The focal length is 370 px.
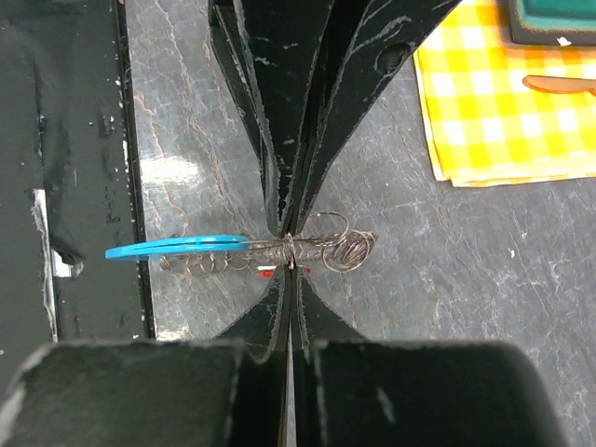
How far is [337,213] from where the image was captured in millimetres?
327

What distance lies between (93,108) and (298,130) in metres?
0.26

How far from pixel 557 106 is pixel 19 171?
525mm

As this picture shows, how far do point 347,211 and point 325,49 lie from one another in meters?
0.25

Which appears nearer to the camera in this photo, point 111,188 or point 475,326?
point 111,188

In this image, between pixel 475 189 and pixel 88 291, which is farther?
pixel 475 189

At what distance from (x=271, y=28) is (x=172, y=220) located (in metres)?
0.24

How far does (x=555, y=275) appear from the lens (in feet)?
1.26

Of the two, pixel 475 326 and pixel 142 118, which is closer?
pixel 142 118

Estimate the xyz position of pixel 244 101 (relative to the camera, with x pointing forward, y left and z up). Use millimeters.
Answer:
(132, 19, 45)

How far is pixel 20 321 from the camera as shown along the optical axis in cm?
25.8

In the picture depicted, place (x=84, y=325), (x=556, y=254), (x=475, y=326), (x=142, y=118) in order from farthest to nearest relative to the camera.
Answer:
1. (x=556, y=254)
2. (x=475, y=326)
3. (x=142, y=118)
4. (x=84, y=325)

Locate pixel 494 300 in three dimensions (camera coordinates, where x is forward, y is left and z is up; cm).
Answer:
(36.1, -19.7, -7.6)

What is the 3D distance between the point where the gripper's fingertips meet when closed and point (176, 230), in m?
0.17

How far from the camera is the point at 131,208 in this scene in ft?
0.95

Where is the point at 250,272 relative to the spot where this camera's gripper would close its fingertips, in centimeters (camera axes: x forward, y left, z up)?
(15.7, 3.7, -1.9)

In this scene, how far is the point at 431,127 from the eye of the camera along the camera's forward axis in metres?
0.36

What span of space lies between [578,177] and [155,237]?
17.65 inches

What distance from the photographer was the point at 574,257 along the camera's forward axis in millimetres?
392

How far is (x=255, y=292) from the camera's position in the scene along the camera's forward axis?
304 mm

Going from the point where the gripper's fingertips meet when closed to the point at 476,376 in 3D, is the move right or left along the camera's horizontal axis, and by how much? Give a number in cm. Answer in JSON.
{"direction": "right", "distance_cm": 1.8}

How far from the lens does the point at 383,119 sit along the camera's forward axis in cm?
35.2

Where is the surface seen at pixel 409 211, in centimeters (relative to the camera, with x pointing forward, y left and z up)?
(34.8, -10.8, 1.2)

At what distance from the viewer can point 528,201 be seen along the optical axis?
1.262 feet

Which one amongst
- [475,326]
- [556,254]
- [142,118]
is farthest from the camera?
[556,254]

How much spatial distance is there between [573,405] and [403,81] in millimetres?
374

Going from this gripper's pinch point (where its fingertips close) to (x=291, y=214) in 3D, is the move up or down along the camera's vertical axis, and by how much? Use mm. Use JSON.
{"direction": "up", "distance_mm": 24}
